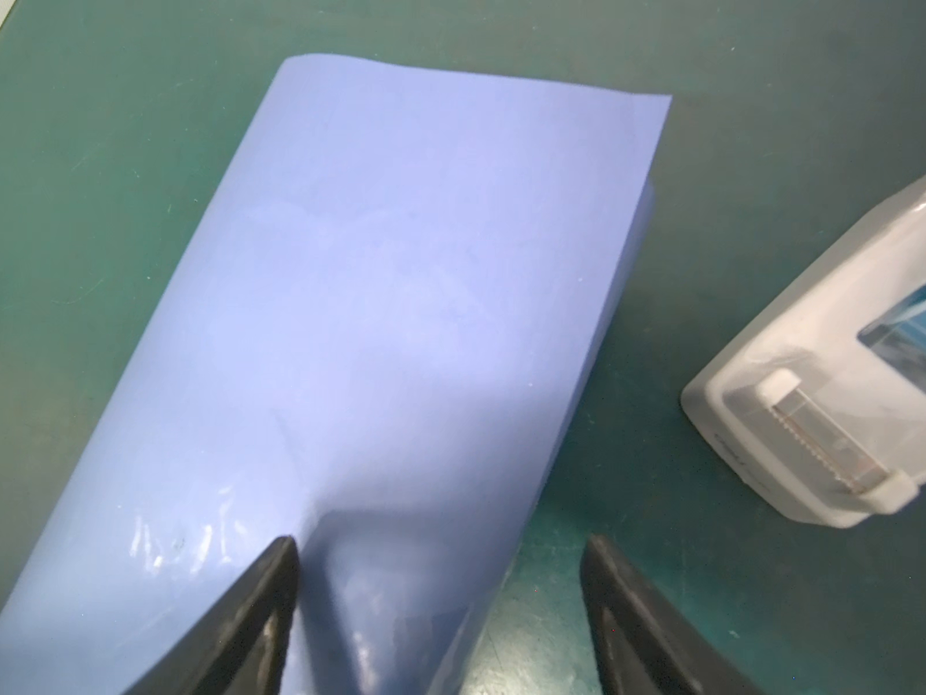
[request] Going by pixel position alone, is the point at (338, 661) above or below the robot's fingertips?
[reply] below
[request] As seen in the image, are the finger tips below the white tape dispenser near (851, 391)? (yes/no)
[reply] yes
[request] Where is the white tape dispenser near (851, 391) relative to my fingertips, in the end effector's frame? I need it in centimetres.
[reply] right 11, up 3 and forward 2
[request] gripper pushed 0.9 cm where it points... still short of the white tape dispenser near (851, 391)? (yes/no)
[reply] yes
